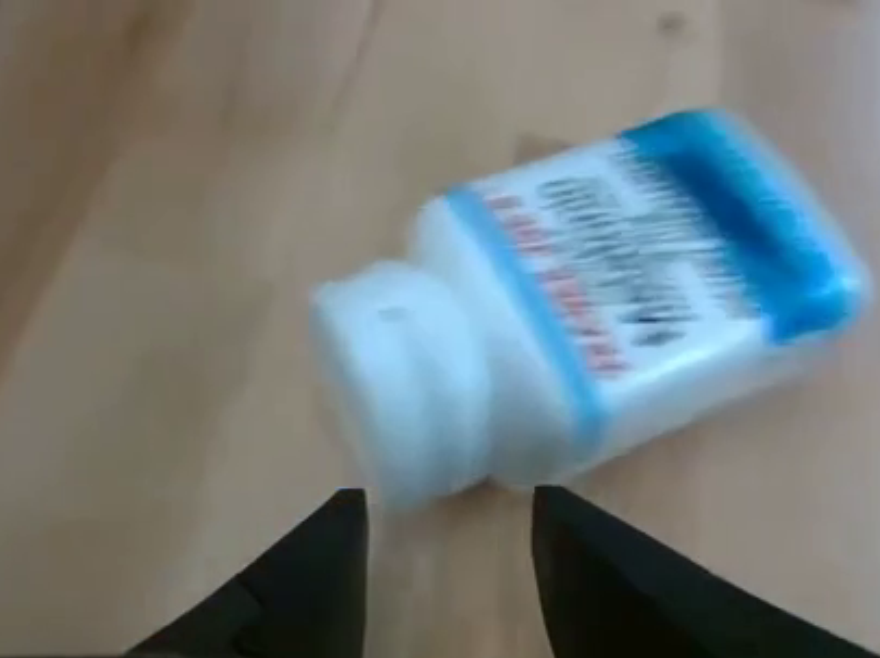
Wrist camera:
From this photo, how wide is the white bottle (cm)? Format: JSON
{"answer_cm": 4.8}
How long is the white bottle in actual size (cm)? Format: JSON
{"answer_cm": 8.4}
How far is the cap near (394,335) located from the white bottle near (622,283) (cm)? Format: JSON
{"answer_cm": 3.6}
